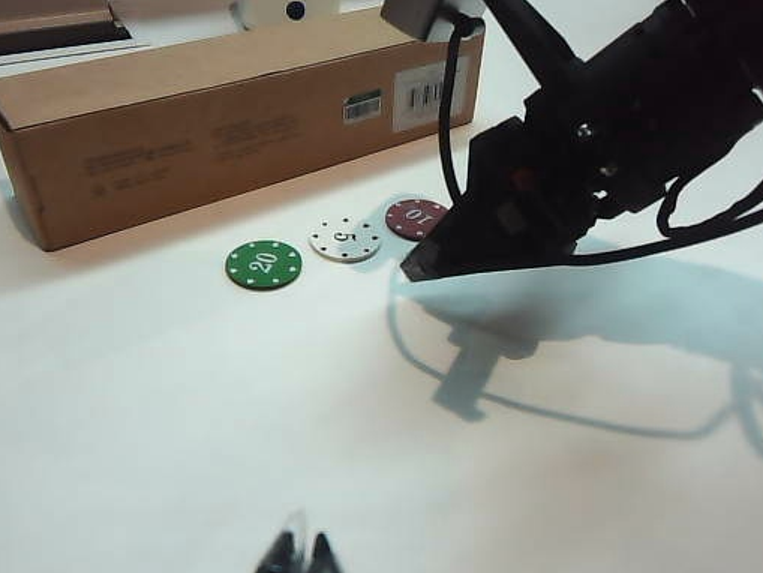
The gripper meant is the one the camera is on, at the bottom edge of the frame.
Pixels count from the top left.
(1) How far ahead of the fingertips is the rectangular box near (116,143), measured along the gripper's pointing direction? A rough figure will do.
Solution: 0.26 m
(2) Lateral shift needed to align the end effector with the green chip near (258,264)? A rough figure will do.
Solution: Left 0.05 m
(3) To center the gripper on the rectangular box near (116,143), go left or right?
Solution: Left
(4) If I'm looking through this camera, how far away is the green chip near (258,264)? A rough figure will do.
Solution: 0.34 m
